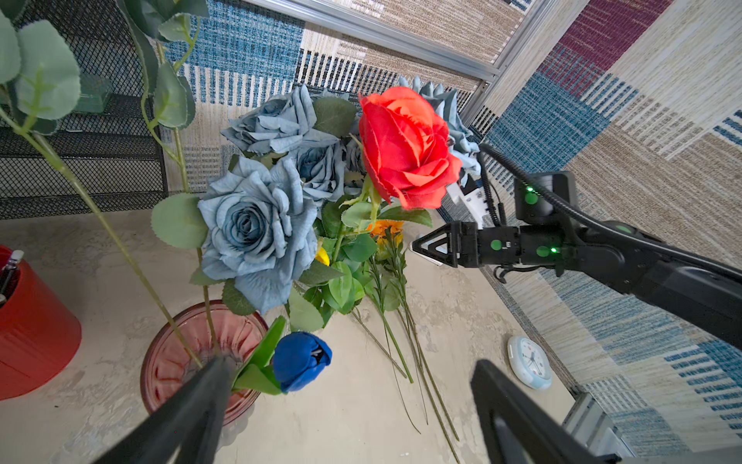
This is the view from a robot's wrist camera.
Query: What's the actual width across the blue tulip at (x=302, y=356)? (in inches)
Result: Around 1.6 inches.
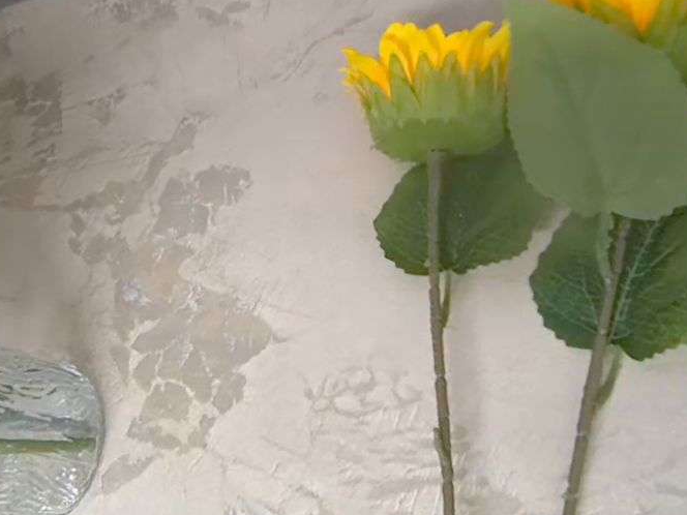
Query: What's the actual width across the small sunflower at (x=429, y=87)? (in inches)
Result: Around 2.4 inches.
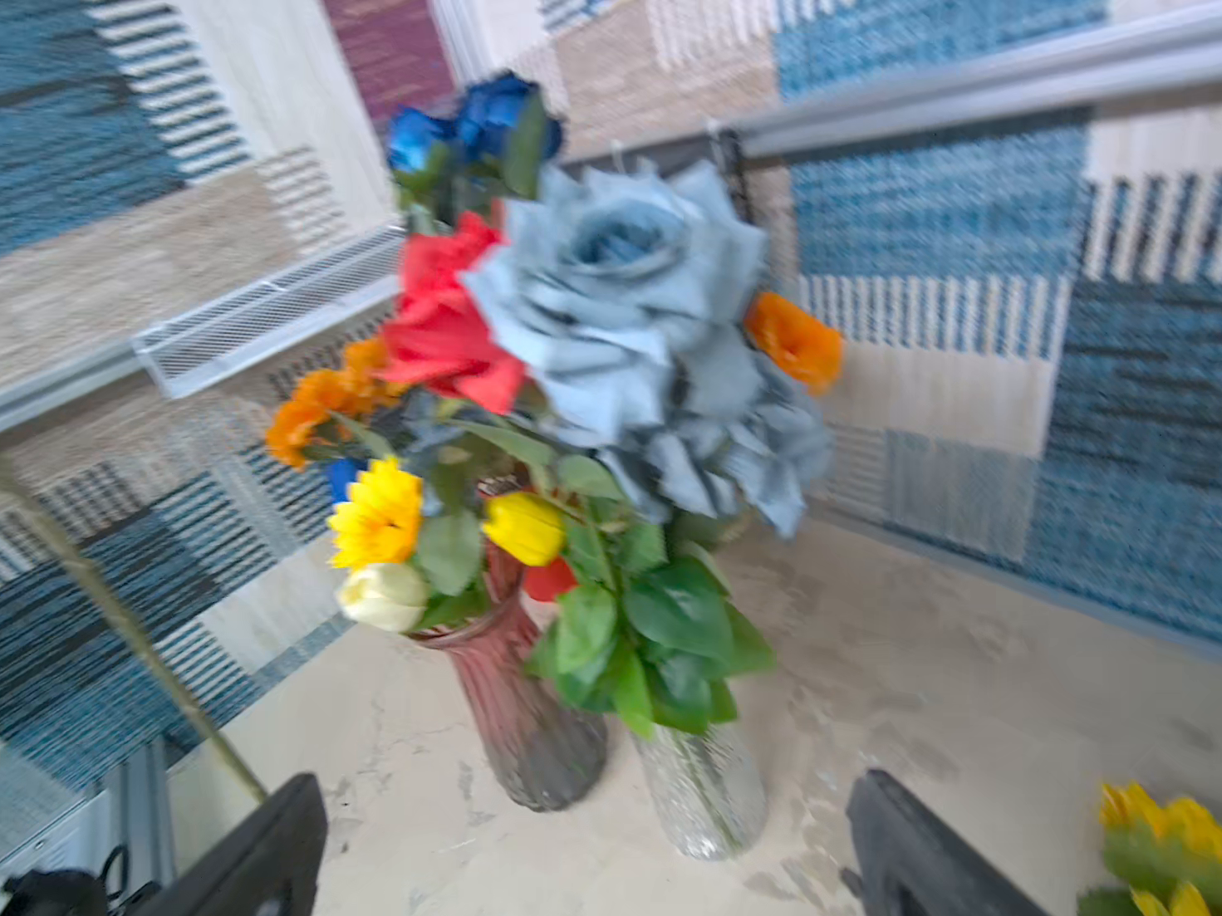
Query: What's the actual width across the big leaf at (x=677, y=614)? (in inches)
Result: Around 1.7 inches.
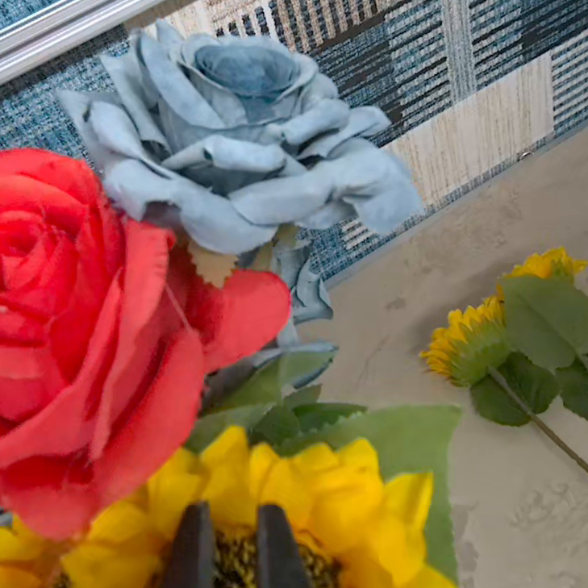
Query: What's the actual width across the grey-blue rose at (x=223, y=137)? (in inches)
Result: Around 2.7 inches.
